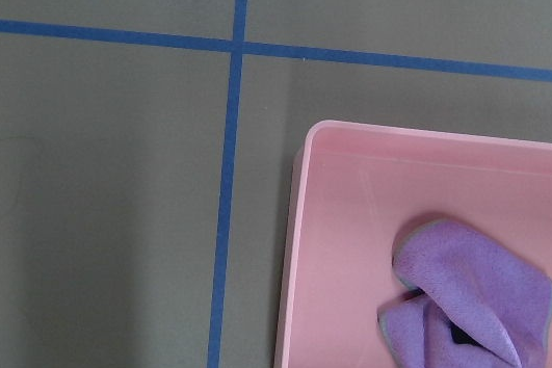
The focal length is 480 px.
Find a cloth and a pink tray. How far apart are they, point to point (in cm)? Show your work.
Cloth: at (471, 327), depth ≈ 34.8 cm
Pink tray: at (326, 290), depth ≈ 41.3 cm
Difference across the image ≈ 9.4 cm
Depth difference = 41.3 - 34.8 = 6.5 cm
Total distance = sqrt(difference across the image^2 + depth difference^2) = sqrt(9.4^2 + 6.5^2) = 11.4 cm
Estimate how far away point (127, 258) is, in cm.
40.6
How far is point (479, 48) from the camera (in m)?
0.419
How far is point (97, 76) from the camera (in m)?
0.401
